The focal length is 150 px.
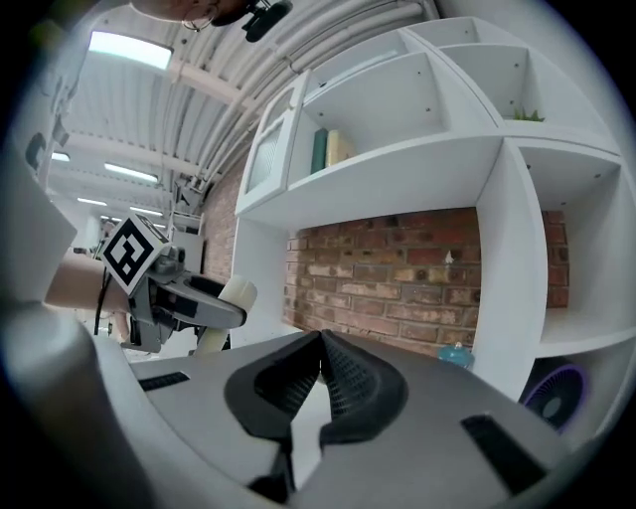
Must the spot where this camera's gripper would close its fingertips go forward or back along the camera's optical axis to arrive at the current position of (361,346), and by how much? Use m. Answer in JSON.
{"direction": "back", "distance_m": 0.025}

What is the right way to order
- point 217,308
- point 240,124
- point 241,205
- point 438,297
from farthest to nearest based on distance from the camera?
point 240,124 > point 241,205 > point 438,297 > point 217,308

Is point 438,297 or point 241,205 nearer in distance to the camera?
point 438,297

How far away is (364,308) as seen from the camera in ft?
1.709

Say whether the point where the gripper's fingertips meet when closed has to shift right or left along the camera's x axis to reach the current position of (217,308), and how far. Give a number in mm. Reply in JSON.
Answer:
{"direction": "left", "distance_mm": 100}

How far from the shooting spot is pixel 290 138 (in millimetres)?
355

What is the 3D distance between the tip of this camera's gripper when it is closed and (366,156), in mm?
261

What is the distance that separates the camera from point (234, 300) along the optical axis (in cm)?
16.4

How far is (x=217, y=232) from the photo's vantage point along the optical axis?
1877 mm

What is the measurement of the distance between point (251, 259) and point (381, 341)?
1.895ft

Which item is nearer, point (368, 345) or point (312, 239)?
point (368, 345)

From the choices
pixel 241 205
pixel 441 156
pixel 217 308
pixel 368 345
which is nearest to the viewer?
pixel 368 345

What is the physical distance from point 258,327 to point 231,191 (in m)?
1.857

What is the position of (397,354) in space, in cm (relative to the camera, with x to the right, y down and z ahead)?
(4.3, 5.5, 6.9)

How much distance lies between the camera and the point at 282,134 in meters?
0.376

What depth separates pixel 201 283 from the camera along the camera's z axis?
20.2 centimetres

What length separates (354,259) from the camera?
0.572 meters

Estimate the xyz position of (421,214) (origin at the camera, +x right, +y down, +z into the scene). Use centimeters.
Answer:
(33.9, -13.6, 43.1)

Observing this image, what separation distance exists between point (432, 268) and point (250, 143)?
2353mm

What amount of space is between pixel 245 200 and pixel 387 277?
1.814 ft

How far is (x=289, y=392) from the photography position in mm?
70

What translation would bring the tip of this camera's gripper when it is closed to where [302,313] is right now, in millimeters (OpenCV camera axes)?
(-75, 234, 603)

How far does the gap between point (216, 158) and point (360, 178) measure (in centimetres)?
297.0

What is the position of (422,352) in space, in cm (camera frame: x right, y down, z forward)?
(32.8, 30.8, 37.0)

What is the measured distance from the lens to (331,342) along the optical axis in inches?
3.57

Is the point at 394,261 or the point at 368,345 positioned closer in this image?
the point at 368,345

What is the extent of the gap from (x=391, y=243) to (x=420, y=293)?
0.194 m
